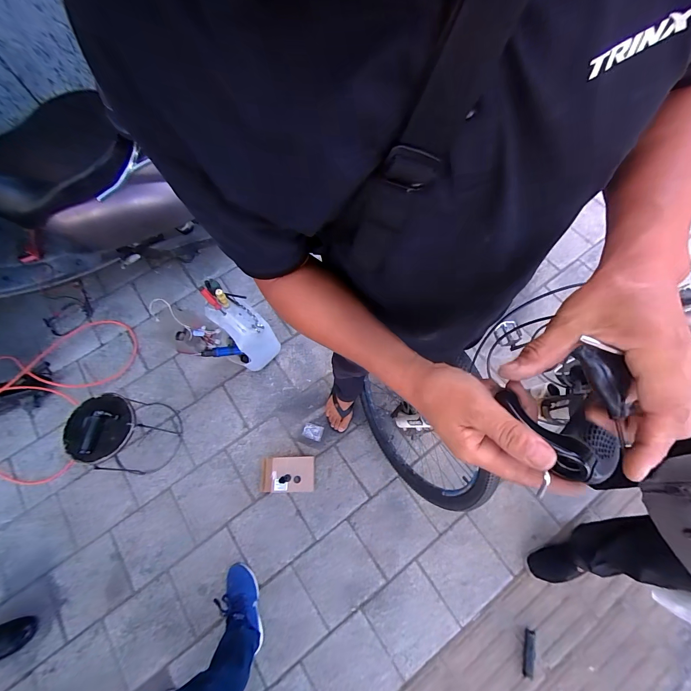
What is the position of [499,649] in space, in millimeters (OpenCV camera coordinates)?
(501, 995, 1029)

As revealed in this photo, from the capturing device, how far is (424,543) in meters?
1.150

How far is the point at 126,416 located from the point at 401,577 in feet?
3.567

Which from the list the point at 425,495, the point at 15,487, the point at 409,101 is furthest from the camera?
the point at 15,487

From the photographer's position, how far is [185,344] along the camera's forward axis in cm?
134.4

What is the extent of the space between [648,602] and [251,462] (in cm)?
146.6

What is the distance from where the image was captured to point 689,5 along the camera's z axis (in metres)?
0.164

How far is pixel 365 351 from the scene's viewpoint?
13.95 inches

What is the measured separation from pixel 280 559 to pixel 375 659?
432mm

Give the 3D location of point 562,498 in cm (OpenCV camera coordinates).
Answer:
(82.0, 58.0, 119.3)

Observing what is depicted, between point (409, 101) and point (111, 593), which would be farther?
point (111, 593)

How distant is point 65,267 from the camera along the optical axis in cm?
132.1

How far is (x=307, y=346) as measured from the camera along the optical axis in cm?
142.6

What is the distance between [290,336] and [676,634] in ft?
5.760

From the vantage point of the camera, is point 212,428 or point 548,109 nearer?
point 548,109

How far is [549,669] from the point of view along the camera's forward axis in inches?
39.96

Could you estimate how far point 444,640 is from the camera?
1.038m

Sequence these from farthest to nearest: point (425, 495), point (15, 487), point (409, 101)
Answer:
point (15, 487) → point (425, 495) → point (409, 101)

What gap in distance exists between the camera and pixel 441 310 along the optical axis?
1.171ft

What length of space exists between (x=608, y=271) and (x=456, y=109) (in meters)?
0.192

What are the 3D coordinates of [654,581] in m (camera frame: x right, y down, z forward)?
(0.774, 0.594, 0.791)

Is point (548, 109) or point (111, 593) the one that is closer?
point (548, 109)

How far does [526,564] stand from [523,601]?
116 millimetres
